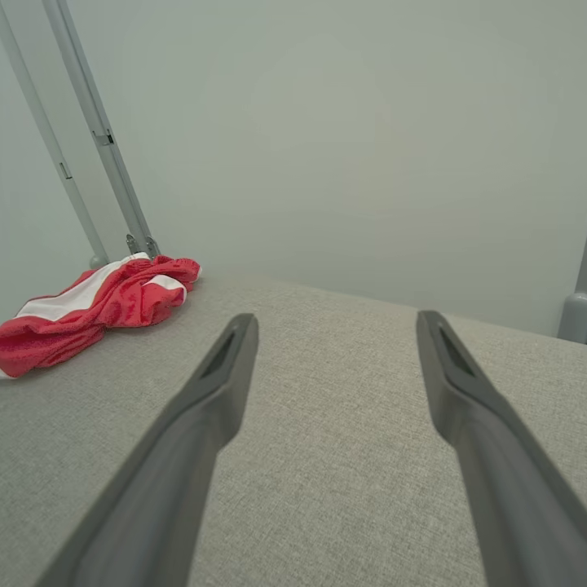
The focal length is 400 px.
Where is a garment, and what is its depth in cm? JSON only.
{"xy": [125, 294], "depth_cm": 38.7}
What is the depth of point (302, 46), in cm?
57.7
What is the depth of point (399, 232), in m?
0.651
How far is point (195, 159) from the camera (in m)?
0.779
